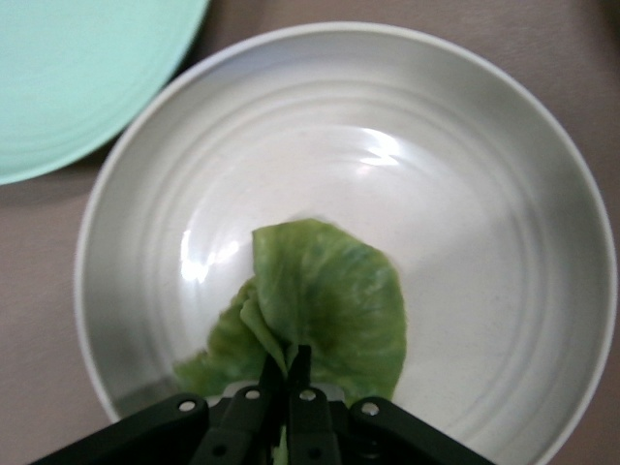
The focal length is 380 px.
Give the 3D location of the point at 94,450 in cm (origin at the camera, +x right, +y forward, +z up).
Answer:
(-5.3, 9.1, -5.2)

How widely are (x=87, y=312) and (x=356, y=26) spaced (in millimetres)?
141

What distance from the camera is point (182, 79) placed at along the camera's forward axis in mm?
130

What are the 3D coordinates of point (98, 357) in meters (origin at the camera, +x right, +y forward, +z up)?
(-0.080, 0.139, -0.045)

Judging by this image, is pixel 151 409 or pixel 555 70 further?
pixel 555 70

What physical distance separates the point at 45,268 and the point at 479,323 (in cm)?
18.8

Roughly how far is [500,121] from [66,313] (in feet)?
0.650

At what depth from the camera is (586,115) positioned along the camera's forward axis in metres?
0.149

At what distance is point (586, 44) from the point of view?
5.74 inches

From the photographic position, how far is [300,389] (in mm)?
120

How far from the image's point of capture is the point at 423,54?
0.444 ft

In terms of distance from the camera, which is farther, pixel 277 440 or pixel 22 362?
pixel 22 362

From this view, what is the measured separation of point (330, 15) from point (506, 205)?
103 mm

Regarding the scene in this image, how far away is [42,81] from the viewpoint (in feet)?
0.495

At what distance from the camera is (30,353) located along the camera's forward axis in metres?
0.169

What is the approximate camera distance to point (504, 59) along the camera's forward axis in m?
0.147

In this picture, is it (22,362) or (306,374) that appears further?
(22,362)

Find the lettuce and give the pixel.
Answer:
(325, 310)
